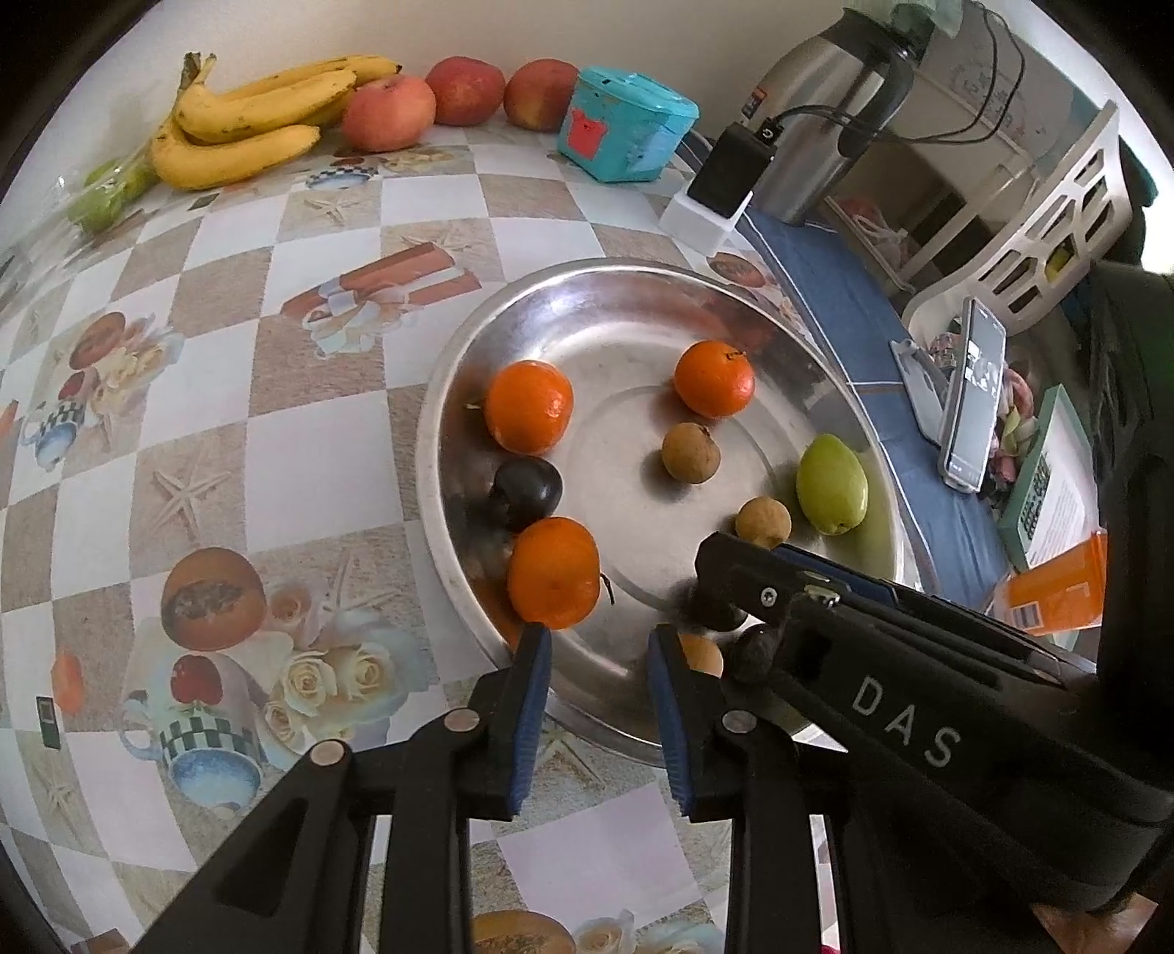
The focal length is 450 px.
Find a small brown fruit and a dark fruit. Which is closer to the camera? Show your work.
Small brown fruit: at (690, 455), depth: about 18.5 cm
Dark fruit: at (527, 485), depth: about 15.5 cm
Depths: 15.5 < 18.5
Closer to the camera: dark fruit
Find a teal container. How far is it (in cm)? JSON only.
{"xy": [621, 150], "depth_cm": 25.1}
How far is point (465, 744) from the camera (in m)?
0.067
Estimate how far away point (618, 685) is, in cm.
15.9
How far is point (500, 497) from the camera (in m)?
0.155
